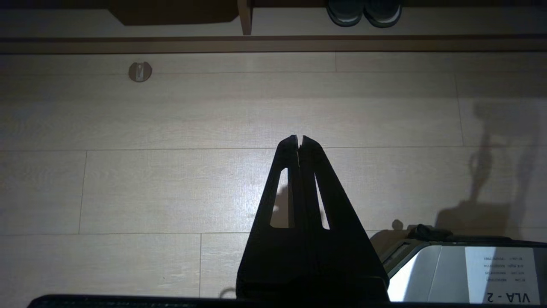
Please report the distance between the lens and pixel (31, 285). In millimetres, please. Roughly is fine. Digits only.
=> 627
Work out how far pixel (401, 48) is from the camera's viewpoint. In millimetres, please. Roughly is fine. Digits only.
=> 703
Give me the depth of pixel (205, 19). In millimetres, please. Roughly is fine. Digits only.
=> 648
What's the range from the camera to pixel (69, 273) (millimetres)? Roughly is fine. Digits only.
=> 630
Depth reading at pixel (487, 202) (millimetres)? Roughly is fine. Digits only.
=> 660
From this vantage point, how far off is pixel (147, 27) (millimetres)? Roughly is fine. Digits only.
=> 646
